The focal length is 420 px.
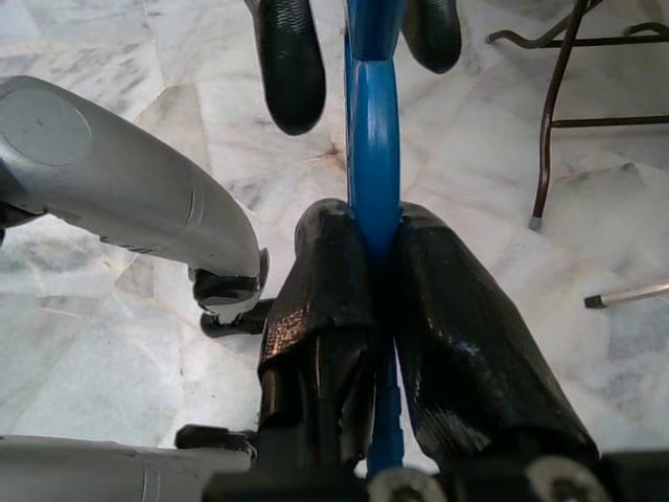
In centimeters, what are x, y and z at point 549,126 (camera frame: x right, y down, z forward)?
(49.4, -28.4, 98.1)

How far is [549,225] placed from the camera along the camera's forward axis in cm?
95.5

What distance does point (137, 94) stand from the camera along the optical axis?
1114mm

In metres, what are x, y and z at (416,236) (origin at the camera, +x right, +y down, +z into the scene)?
(0.014, -0.002, 0.072)

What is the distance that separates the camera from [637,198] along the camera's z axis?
0.964 m

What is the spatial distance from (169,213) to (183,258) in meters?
0.079

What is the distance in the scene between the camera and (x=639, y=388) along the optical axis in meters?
0.774

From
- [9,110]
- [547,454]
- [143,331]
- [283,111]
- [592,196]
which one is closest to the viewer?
[547,454]

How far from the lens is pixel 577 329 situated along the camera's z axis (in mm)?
836

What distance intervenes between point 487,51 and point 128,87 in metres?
1.062

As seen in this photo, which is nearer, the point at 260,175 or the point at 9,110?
the point at 9,110

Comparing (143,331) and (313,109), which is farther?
(143,331)

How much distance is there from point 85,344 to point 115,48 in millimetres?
881

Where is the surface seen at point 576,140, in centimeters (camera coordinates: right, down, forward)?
(61.2, -27.4, 107.5)

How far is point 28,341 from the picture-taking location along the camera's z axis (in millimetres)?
836

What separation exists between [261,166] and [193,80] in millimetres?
376

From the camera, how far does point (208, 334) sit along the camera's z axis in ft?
2.601

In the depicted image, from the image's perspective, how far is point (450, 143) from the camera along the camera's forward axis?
1.124 metres

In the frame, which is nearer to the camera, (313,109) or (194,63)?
(313,109)

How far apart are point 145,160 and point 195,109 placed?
2.778ft

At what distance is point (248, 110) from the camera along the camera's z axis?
1051 millimetres

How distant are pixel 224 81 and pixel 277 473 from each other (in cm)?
118.9

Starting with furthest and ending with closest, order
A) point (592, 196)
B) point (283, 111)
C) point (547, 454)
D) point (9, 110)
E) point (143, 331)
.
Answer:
point (592, 196)
point (143, 331)
point (9, 110)
point (283, 111)
point (547, 454)
